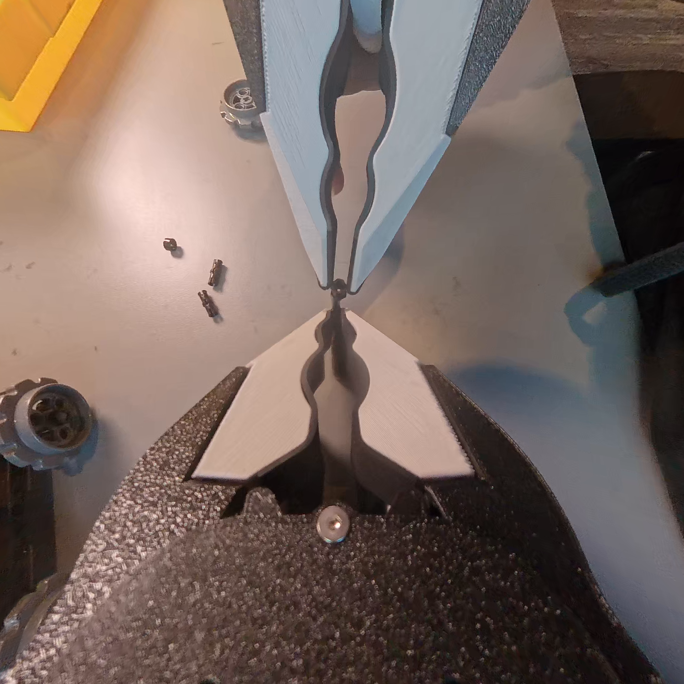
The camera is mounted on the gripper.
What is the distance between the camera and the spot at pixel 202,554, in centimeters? 4.8 cm
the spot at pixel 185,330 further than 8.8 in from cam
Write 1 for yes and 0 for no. 0
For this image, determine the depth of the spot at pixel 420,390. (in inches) 3.4 in
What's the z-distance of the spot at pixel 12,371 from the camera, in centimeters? 15.4 cm
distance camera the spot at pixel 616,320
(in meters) 0.164 m
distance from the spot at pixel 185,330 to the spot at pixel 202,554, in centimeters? 13.7 cm
